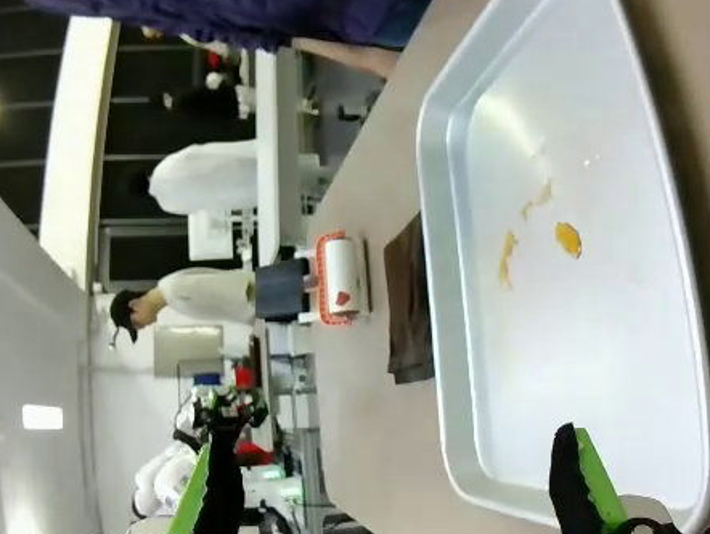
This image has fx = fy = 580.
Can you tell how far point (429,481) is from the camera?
The depth is 0.603 meters.

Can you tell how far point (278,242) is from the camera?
The depth is 1.969 meters.

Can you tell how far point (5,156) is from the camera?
The depth is 4.991 meters.

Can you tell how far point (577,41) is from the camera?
The depth is 0.332 meters.

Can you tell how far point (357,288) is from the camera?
The depth is 0.808 meters.

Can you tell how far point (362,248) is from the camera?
The depth is 0.833 meters.

